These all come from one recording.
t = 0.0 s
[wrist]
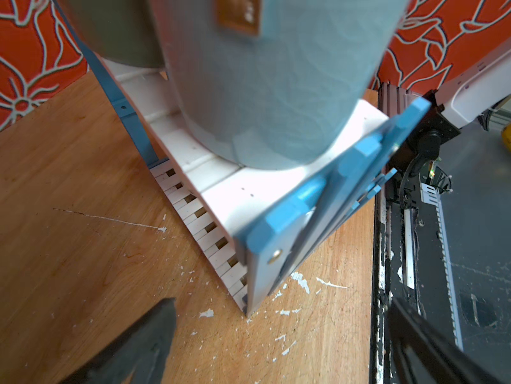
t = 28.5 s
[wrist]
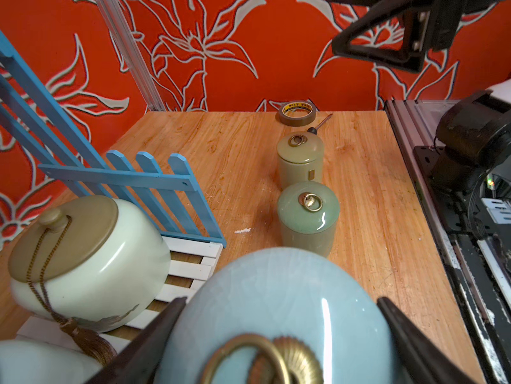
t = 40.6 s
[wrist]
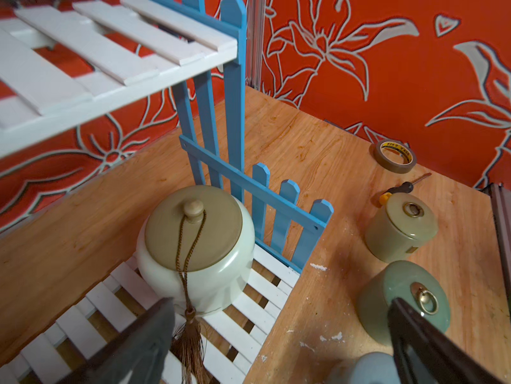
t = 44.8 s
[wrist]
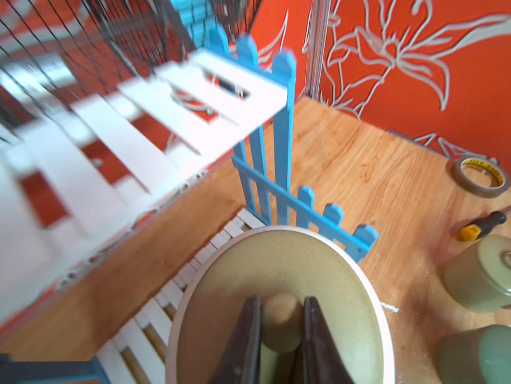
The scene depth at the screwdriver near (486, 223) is 33.9 cm.
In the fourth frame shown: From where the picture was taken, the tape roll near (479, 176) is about 42.1 cm away.
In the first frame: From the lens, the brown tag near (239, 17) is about 4.5 cm away.
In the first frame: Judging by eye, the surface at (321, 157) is 8.9 cm from the camera.
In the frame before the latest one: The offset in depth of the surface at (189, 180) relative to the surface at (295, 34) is -13.9 cm.
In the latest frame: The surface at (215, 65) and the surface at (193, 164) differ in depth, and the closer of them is the surface at (193, 164).
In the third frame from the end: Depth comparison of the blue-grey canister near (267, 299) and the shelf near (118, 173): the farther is the shelf.
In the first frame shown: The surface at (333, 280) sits 33.0 cm from the camera.
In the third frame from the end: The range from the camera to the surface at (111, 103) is 62.3 cm.
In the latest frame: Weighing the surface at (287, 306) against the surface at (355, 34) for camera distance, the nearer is the surface at (287, 306).
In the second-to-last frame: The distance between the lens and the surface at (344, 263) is 34.5 cm.
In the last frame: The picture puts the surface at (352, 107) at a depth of 63.5 cm.
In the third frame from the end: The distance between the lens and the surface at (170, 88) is 72.6 cm.
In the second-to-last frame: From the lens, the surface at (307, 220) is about 22.8 cm away.
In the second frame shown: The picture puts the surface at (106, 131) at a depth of 60.9 cm.
